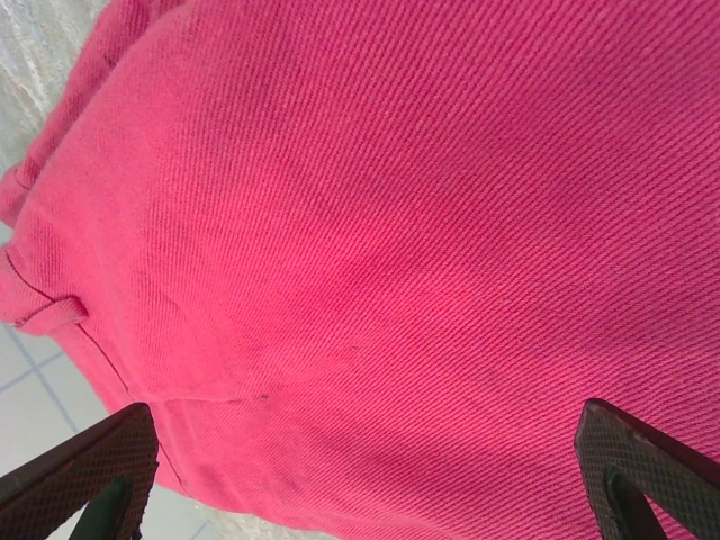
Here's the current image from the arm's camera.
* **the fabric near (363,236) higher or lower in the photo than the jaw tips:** higher
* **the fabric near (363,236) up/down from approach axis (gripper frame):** up: 2.7 cm
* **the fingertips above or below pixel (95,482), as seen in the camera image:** above
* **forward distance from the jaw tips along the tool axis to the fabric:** 4.2 cm
